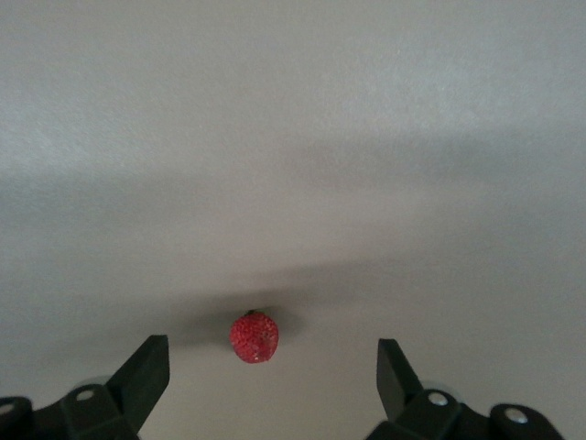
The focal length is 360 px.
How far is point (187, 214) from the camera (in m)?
0.216
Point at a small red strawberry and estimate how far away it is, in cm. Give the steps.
Position in the image: (253, 332)
Edges: (254, 311), (254, 362)
Size in the image = 362 - 311 = 51 px
True size ~ 3.0 cm
Depth = focal length * true size / size in the image = 360 * 3.0 / 51 = 21.2 cm
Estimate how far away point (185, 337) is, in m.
0.233
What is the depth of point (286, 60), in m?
0.204
